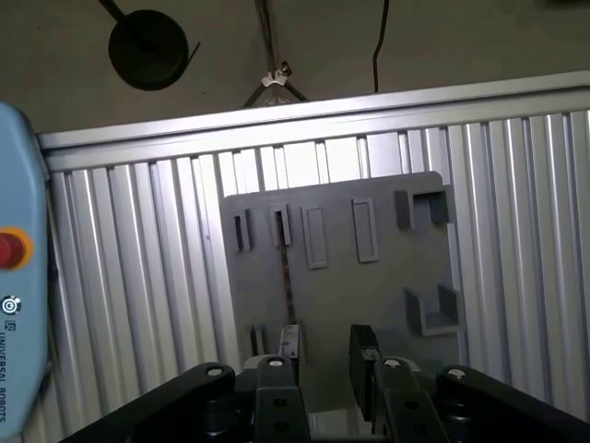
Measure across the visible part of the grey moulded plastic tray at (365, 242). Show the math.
Actual span ~ 20.5 cm
Edges: (234, 308), (450, 281)
Span in the image = sqrt((450 - 234)**2 + (308 - 281)**2) = 218 px
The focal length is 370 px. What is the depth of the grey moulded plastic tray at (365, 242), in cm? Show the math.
Distance = focal length * actual span / span in the image = 370 * 20.5 / 218 = 34.8 cm
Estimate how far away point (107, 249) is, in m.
0.342
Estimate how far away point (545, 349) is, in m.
0.357
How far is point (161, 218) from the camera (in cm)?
34.3
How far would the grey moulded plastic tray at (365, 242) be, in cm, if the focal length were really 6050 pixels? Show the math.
Distance = focal length * actual span / span in the image = 6050 * 20.5 / 218 = 568.9 cm
